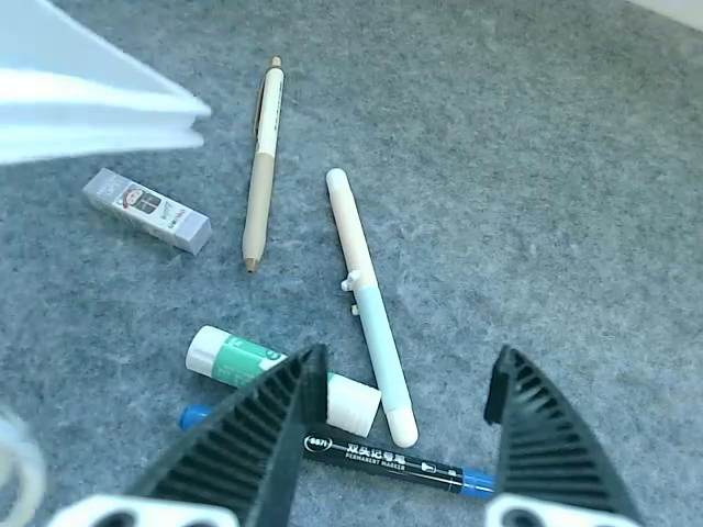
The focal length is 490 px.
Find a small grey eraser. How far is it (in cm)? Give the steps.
Pixel: (135, 203)
Edge pixels: (89, 182), (207, 239)
Size in the image = sqrt((207 - 89)^2 + (239 - 182)^2) = 131 px
Physical size ≈ 6.0 cm
Distance from the camera = focal length * physical size / size in the image = 490 * 6.0 / 131 = 22.4 cm
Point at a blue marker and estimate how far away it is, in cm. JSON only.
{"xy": [325, 447], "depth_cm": 19.6}
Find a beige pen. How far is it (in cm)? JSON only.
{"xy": [271, 87], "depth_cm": 28.9}
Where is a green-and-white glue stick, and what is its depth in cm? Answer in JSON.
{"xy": [221, 356], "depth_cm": 20.1}
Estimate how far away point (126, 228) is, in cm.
24.3
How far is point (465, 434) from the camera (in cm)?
21.2
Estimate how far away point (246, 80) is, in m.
0.299
